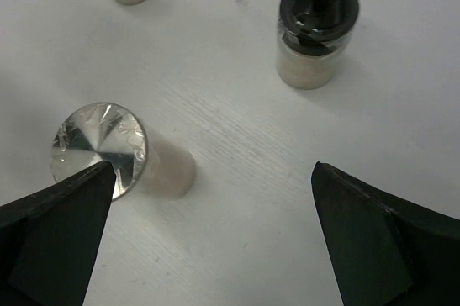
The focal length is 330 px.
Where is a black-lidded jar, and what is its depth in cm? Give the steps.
Position in the image: (319, 7)
Edges: (279, 16), (348, 41)
Apparent size = sqrt((348 - 279)^2 + (41 - 16)^2) = 73 px
Actual size ≈ 5.9 cm
Depth = focal length * actual size / apparent size = 330 * 5.9 / 73 = 26.7 cm
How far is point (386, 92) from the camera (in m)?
0.339
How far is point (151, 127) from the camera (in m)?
0.375
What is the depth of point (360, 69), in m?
0.349
